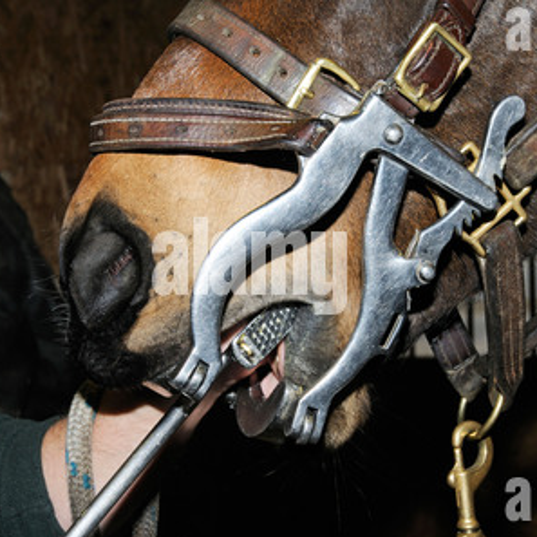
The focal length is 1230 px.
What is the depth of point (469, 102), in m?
0.866
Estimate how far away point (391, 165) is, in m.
0.818
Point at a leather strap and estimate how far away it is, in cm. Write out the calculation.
Pixel: (203, 127)
Opposite edges: (91, 123), (326, 129)
Apparent size = √((326 - 91)² + (129 - 123)²) = 235 px
Real size ≈ 15.5 cm
Distance from the camera = focal length · real size / apparent size = 1230 · 15.5 / 235 = 81.1 cm
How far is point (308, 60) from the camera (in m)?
0.835
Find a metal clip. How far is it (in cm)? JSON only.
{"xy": [469, 480], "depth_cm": 89.6}
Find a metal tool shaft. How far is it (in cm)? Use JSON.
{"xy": [131, 471], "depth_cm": 82.7}
